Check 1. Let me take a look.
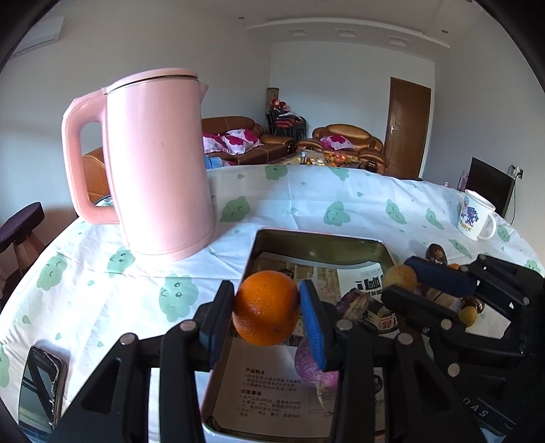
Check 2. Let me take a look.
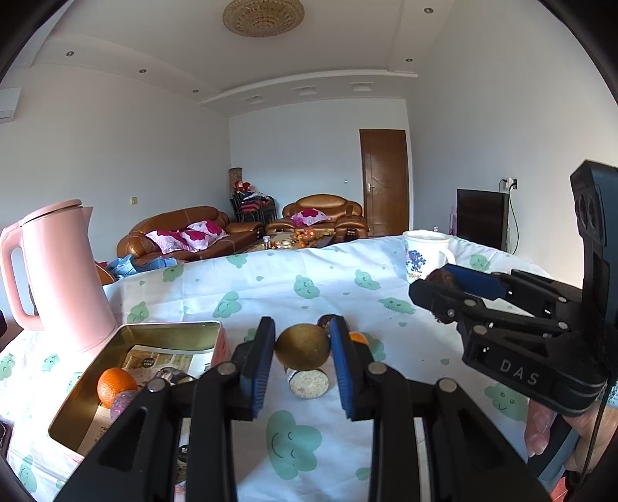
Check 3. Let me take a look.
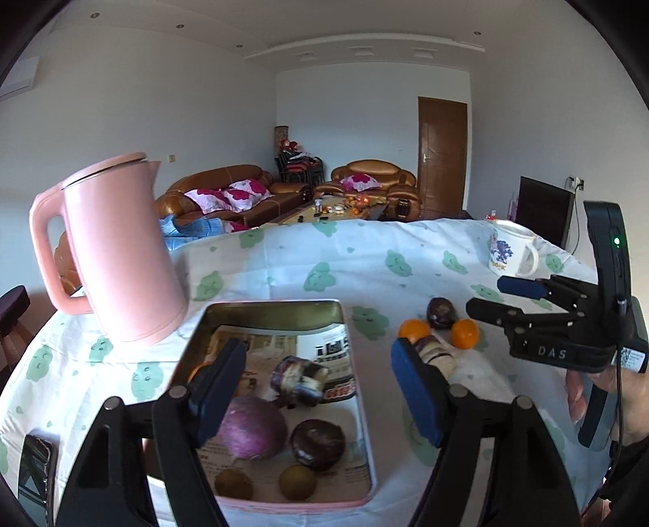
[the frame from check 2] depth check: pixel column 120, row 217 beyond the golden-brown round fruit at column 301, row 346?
yes
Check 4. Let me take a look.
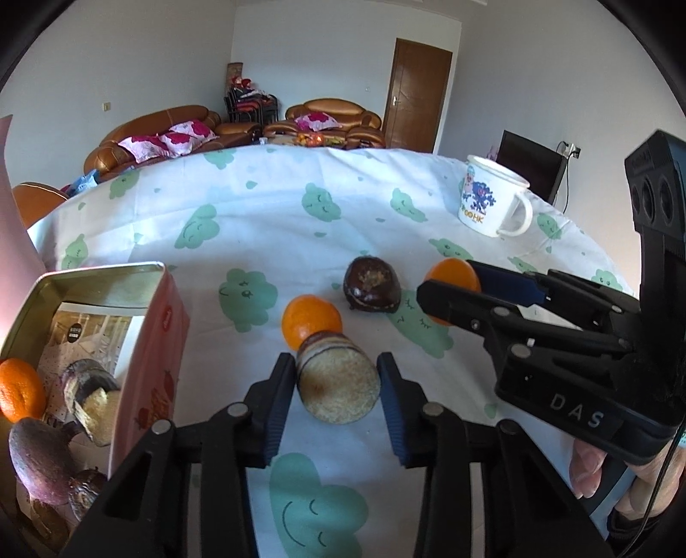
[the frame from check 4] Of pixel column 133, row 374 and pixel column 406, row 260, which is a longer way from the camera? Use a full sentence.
Of pixel column 133, row 374 and pixel column 406, row 260, the one sitting further away is pixel column 406, row 260.
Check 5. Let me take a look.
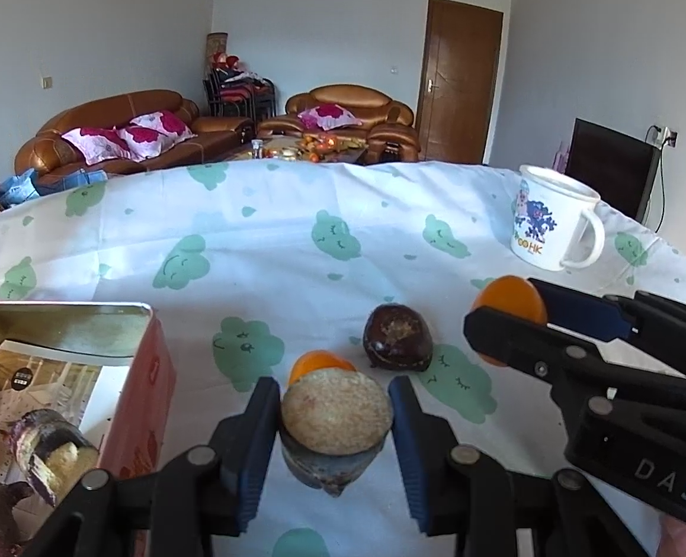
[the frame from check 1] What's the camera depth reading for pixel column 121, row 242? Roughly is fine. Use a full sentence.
Pixel column 121, row 242 appears at a camera distance of 266 millimeters.
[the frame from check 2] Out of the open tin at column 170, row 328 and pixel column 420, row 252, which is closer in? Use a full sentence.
Looking at the open tin at column 170, row 328 and pixel column 420, row 252, the camera sits closer to the open tin at column 170, row 328.
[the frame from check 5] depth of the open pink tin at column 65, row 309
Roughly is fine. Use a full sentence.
From where the picture was taken, the open pink tin at column 65, row 309 is about 165 millimeters away.
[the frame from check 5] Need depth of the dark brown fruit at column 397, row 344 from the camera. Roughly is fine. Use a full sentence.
Looking through the camera, the dark brown fruit at column 397, row 344 is about 205 millimeters away.
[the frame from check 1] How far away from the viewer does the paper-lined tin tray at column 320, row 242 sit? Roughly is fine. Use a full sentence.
The paper-lined tin tray at column 320, row 242 lies at roughly 229 millimeters from the camera.
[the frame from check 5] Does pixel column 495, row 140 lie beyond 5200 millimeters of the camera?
no
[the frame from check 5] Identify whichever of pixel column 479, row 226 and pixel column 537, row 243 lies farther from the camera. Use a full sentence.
Comparing pixel column 537, row 243 and pixel column 479, row 226, the more distant object is pixel column 479, row 226.
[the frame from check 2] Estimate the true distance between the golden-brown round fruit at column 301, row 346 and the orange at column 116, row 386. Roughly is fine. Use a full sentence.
Going straight from the golden-brown round fruit at column 301, row 346 to the orange at column 116, row 386 covers 185 millimeters.
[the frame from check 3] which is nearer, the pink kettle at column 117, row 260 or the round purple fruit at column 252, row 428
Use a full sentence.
Of the pink kettle at column 117, row 260 and the round purple fruit at column 252, row 428, the shallower in depth is the round purple fruit.
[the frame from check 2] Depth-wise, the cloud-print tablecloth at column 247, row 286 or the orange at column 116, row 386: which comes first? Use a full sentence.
Between the cloud-print tablecloth at column 247, row 286 and the orange at column 116, row 386, the one closer to the camera is the orange.
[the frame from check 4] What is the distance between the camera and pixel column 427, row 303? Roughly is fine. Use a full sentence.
The picture puts pixel column 427, row 303 at a depth of 126 millimeters.
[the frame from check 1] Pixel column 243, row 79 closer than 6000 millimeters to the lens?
yes
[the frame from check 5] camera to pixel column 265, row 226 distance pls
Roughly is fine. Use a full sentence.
Along the camera's viewing axis, pixel column 265, row 226 is 339 millimeters out.
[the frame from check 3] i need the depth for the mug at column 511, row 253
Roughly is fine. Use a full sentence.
Looking through the camera, the mug at column 511, row 253 is about 355 millimeters away.
